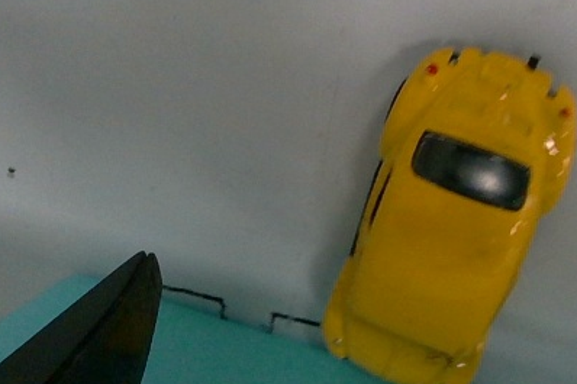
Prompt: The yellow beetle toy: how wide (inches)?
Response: The yellow beetle toy is roughly 1.5 in across.

